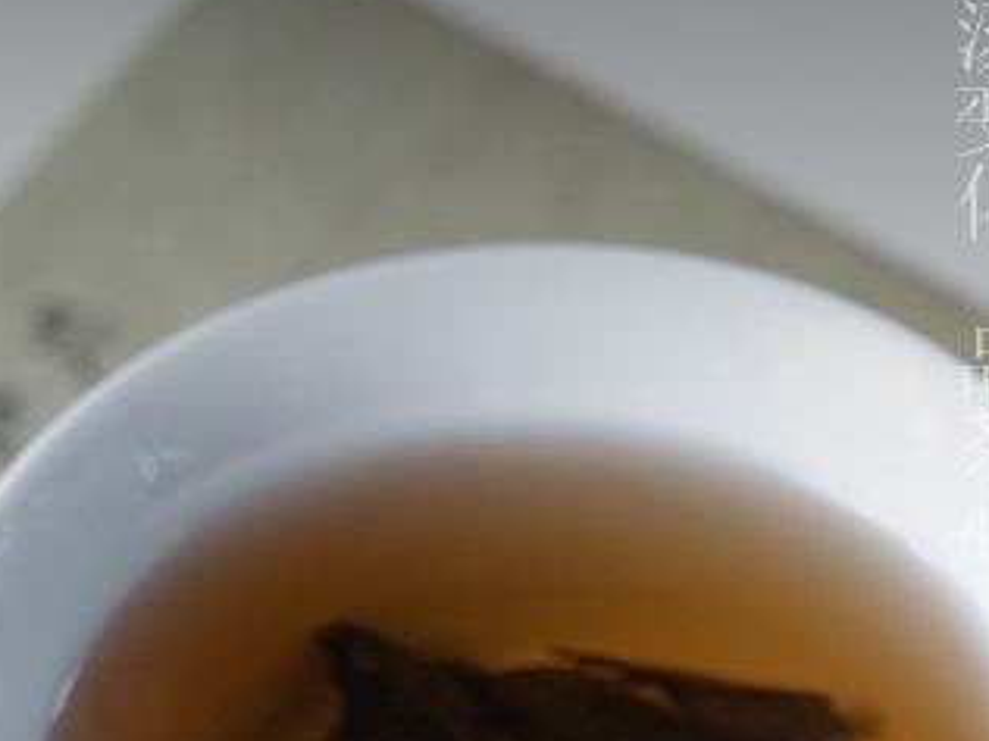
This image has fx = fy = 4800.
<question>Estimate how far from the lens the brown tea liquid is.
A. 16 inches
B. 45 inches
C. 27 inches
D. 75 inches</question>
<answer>A</answer>
